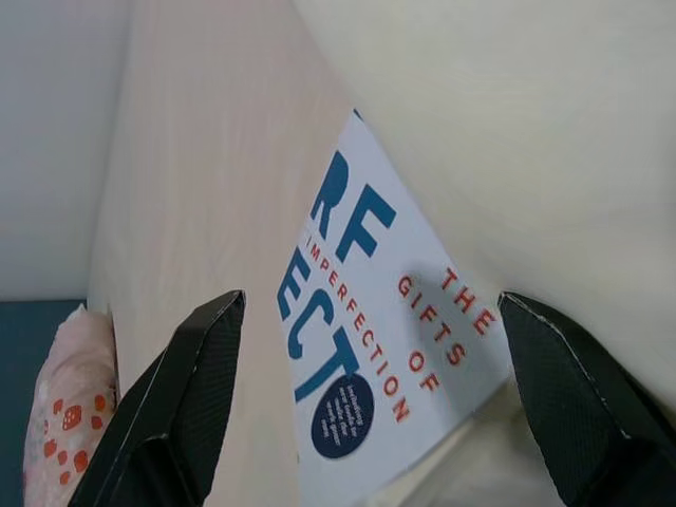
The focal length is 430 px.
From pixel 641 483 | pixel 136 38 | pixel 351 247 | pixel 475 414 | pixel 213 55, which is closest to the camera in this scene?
pixel 641 483

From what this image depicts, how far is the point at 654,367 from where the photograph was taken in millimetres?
73

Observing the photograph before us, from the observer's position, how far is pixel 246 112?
1.095 feet

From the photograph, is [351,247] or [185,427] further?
[351,247]

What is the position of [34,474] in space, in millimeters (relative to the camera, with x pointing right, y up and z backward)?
(-549, -414, -774)

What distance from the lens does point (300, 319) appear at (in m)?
0.231

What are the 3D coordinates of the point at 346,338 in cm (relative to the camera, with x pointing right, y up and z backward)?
(0.5, -4.0, -18.8)

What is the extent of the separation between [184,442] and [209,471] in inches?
0.56

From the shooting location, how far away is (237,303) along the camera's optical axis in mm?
105

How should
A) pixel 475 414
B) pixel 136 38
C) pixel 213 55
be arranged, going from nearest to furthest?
pixel 475 414 → pixel 213 55 → pixel 136 38

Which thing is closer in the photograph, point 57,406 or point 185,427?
point 185,427

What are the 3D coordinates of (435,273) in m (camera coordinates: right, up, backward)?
(0.033, -0.008, -0.140)

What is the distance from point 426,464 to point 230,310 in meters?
0.089

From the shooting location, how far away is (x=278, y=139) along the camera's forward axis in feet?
0.927

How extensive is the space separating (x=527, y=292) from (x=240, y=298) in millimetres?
70

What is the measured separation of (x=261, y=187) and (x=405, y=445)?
0.685 feet

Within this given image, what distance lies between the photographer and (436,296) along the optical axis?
139 mm

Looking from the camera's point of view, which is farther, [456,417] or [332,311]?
[332,311]

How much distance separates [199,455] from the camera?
0.243 ft

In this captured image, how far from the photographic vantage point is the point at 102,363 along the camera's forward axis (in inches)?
33.61

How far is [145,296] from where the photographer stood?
2.143 feet

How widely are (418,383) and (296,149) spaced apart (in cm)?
16.4

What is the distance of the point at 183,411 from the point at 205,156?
0.385m
